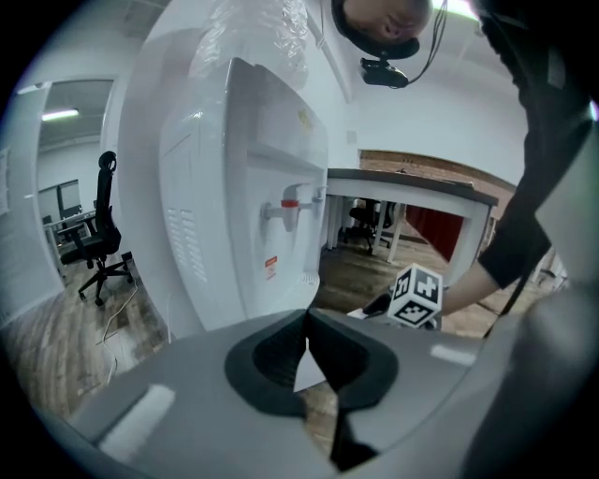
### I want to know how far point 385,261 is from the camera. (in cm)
Approximately 143.2 cm

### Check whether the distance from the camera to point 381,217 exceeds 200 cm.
No

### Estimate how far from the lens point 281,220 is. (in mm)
Approximately 258 mm

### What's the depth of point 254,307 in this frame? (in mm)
Approximately 193 mm

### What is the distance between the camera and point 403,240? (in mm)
Approximately 2098 mm

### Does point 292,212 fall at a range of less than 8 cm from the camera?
No

